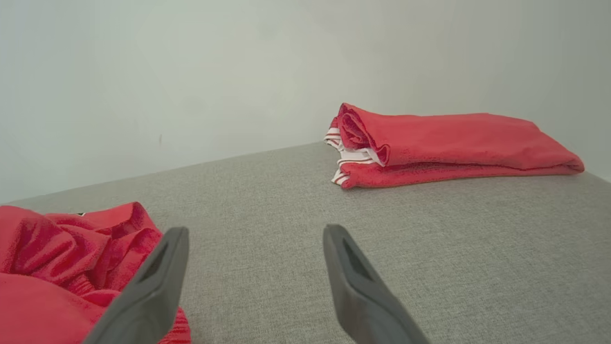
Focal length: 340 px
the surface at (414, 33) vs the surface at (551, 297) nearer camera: the surface at (551, 297)
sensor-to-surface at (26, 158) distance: 22.1 inches
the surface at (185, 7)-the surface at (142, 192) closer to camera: the surface at (142, 192)
